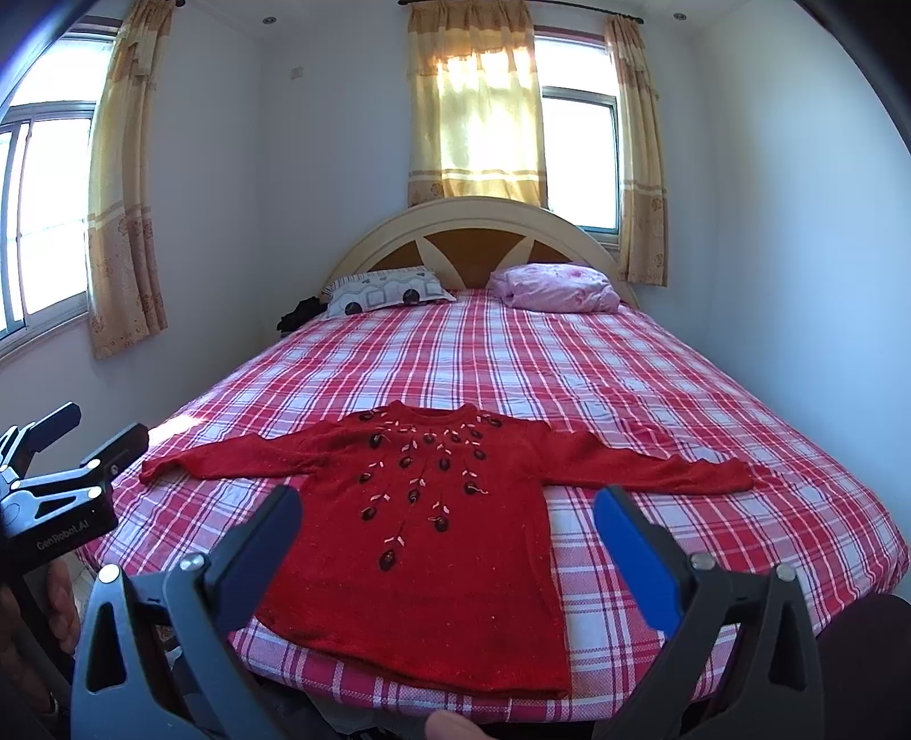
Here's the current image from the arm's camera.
**Question:** Which of the red knit sweater at <415, 568> and the pink pillow at <555, 288> is at the front, depth-wise?
**Answer:** red knit sweater

**Question:** Can you estimate how long the grey patterned pillow at <368, 291> is (m)? Number only.
**Answer:** 0.52

**Question:** How long would a straight line from the pink pillow at <555, 288> to the grey patterned pillow at <368, 291> be (m)? Number only.
**Answer:** 0.86

**Question:** closer one? the grey patterned pillow at <368, 291> / the round wooden headboard at <463, 237>
**Answer:** grey patterned pillow

